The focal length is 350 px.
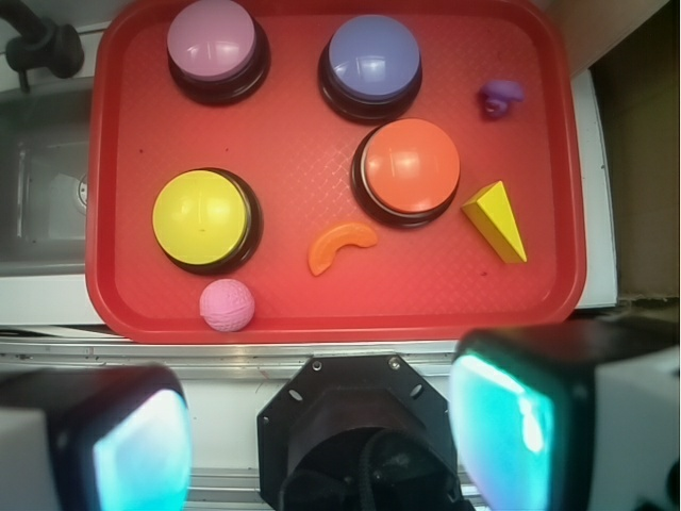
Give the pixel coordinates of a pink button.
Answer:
[216,43]

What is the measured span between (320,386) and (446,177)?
186 mm

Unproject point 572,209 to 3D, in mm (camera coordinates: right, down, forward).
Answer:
(212, -44, 286)

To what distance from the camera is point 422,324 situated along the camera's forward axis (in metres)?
0.279

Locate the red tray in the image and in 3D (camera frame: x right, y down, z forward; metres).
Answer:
(511, 287), at (0.159, 0.023, 0.293)

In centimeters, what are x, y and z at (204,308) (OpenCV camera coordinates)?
(-8.6, 3.5, 25.4)

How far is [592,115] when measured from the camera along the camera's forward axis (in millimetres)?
307

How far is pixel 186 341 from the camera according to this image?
10.82 inches

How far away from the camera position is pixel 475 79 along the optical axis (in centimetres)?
30.2

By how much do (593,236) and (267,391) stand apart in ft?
1.034

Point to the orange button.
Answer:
(409, 167)

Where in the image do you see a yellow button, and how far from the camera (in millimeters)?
(202, 218), 253 millimeters

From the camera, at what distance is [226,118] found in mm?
292

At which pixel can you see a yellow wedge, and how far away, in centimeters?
(495,218), 26.7 centimeters

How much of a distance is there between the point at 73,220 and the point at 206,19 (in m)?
0.198

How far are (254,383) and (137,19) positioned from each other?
328 mm

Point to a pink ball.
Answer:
[227, 305]

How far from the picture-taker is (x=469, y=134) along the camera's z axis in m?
0.299

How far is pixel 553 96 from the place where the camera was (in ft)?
0.972

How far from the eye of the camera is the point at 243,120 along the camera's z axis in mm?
292
